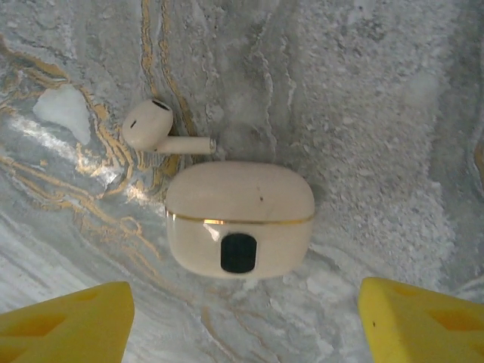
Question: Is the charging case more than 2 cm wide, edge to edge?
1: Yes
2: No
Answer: 1

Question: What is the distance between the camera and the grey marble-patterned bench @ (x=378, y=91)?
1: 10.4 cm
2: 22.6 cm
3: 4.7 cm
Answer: 1

